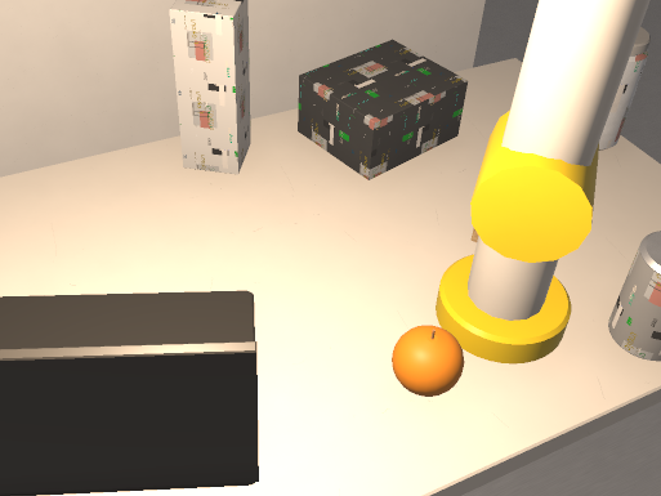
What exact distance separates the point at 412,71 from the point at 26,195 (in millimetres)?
488

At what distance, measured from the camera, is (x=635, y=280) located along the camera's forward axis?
741mm

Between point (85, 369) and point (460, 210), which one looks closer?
point (85, 369)

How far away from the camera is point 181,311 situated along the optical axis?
77.7cm

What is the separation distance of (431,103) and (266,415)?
1.501 feet

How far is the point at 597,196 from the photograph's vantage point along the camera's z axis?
973mm

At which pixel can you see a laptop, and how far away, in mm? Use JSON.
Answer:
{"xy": [85, 394], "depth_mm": 514}

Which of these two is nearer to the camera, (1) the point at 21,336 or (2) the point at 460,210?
(1) the point at 21,336

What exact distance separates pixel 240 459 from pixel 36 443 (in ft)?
0.484

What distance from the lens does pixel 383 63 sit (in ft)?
3.359

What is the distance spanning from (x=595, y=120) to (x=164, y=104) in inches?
26.19

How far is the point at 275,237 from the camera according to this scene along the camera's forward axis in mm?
885

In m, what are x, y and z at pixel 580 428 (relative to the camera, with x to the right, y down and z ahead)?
(0.225, 0.162, 0.718)

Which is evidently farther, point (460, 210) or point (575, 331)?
point (460, 210)

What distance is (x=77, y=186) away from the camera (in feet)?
3.073

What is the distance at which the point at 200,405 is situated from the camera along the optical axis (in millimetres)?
536

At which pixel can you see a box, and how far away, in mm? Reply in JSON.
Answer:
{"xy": [380, 107], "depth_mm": 944}

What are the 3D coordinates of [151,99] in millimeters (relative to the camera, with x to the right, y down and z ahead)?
(-244, -202, 1100)

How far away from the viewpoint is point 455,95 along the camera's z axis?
1002mm
